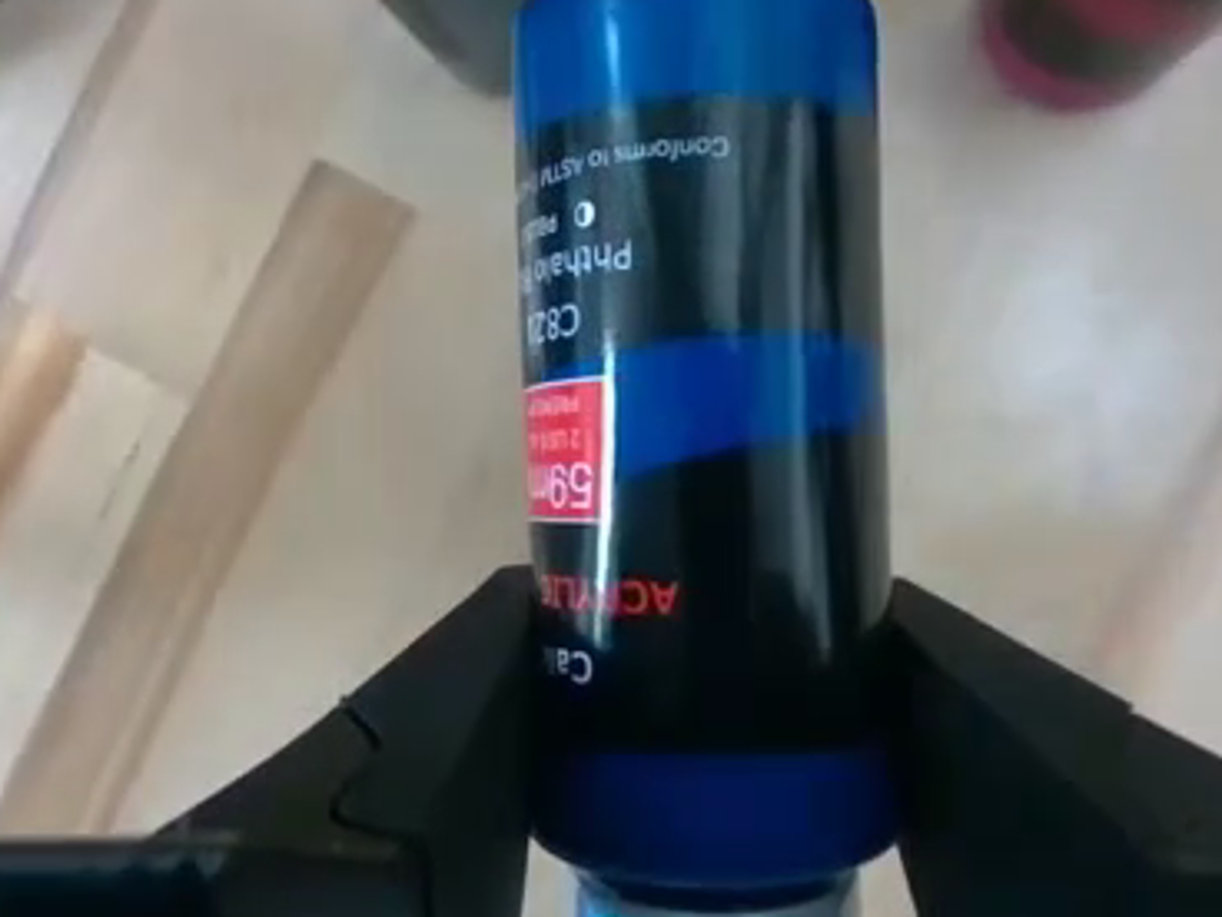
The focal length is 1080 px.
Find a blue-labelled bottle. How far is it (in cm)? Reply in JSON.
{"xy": [695, 44], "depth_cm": 8.6}
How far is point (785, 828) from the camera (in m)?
0.084
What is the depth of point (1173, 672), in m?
0.180
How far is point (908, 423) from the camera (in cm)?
18.6
